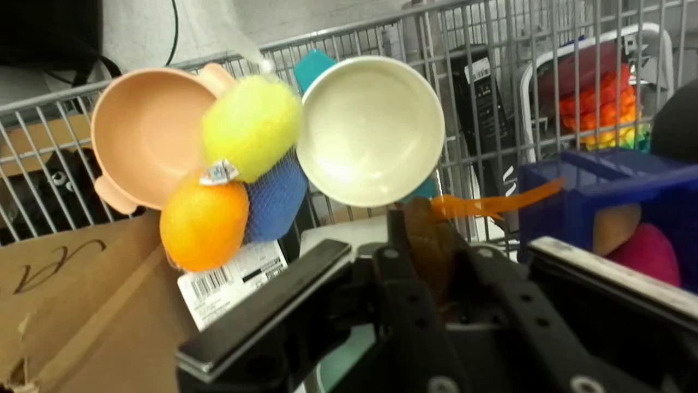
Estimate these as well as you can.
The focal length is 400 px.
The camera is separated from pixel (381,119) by 36.6 centimeters.
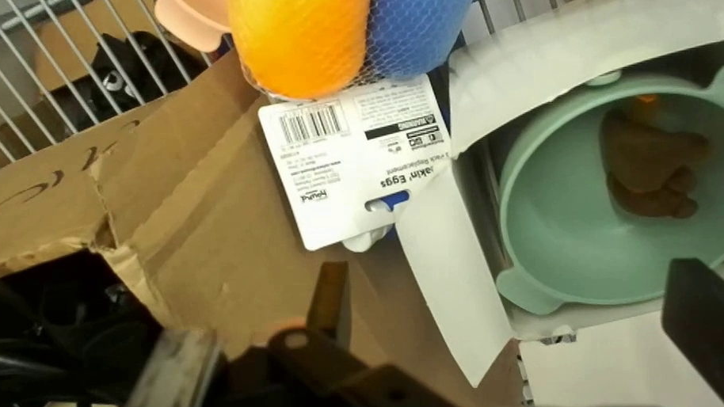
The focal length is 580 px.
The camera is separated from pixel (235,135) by 28.7 centimeters.
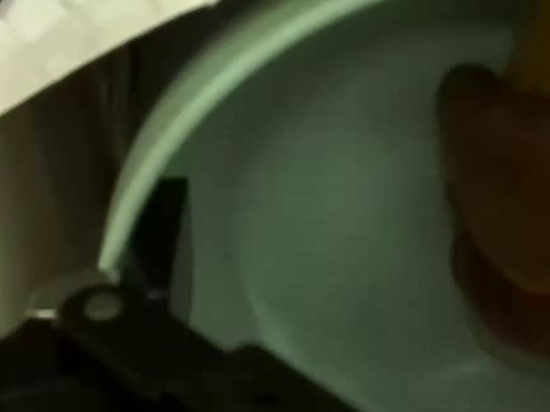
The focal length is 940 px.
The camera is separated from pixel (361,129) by 18.6 centimeters.
